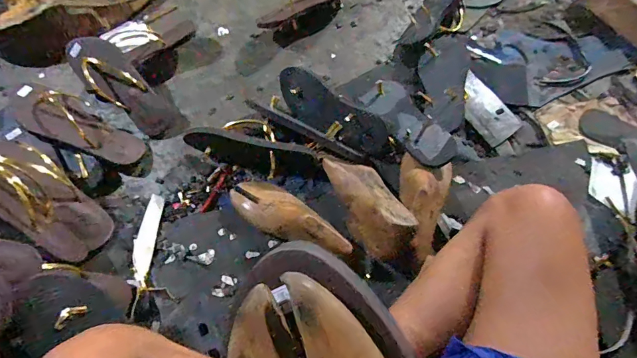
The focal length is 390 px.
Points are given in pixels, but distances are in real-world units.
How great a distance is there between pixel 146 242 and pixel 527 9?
0.90 m

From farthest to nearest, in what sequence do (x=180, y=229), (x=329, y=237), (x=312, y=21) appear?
(x=312, y=21) → (x=180, y=229) → (x=329, y=237)

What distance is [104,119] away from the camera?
72.2 centimetres

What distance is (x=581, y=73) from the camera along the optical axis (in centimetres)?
78.5

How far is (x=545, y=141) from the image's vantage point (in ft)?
2.35

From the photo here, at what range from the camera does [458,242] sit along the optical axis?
1.647ft

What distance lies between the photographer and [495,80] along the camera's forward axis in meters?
0.77

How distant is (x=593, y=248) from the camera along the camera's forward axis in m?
0.63

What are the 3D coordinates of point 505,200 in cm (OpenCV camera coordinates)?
(23.0, 2.6, 48.4)

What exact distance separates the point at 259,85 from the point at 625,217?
0.70 meters

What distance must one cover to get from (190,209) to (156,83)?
0.884 feet

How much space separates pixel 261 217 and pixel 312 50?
40.2 centimetres

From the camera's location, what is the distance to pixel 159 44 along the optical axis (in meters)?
0.78

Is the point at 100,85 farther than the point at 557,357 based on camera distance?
Yes

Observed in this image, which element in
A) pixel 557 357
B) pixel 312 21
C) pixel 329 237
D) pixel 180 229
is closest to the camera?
pixel 557 357

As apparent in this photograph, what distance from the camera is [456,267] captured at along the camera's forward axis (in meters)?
0.50

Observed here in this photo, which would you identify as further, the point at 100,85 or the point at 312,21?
the point at 312,21

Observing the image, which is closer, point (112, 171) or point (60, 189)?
point (60, 189)

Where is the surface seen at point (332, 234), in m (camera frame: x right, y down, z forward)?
(0.020, 0.080, 0.571)

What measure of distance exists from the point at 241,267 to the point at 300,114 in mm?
286

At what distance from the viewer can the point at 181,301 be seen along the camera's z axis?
596mm

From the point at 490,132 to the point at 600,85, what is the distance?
254mm

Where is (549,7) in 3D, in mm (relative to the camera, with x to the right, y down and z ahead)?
(505, -375, 863)
